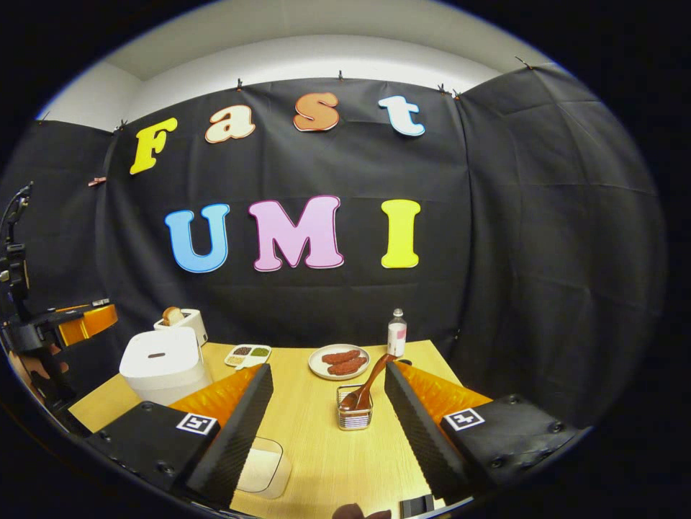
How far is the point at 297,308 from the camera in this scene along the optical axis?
90.7cm

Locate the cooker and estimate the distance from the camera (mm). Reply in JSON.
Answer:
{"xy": [163, 364], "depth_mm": 365}

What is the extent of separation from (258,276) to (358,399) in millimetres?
659

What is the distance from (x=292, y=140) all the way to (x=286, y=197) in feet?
0.95

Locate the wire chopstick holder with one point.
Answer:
[355, 417]

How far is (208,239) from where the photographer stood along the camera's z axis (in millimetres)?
839

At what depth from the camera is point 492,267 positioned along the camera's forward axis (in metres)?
0.83

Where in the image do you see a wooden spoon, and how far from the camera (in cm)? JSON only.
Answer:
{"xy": [369, 380], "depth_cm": 43.4}

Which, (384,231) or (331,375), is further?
(384,231)

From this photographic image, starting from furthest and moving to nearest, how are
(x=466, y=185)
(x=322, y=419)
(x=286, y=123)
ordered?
1. (x=466, y=185)
2. (x=286, y=123)
3. (x=322, y=419)

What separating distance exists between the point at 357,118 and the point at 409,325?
1.06 metres

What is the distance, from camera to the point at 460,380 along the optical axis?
0.89 m

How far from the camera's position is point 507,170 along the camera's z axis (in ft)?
2.36

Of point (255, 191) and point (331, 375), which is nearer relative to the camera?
point (331, 375)

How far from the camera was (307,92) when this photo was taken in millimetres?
801

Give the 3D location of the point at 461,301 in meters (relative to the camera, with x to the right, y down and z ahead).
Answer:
(0.543, 0.217, 0.970)

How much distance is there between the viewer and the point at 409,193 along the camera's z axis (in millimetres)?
899

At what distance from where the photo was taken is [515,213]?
717 millimetres

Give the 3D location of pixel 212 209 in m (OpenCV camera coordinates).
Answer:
(-0.542, -0.240, 0.822)

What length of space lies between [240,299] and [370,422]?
73.4cm

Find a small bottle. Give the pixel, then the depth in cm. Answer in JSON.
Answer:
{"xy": [396, 337], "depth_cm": 68.1}
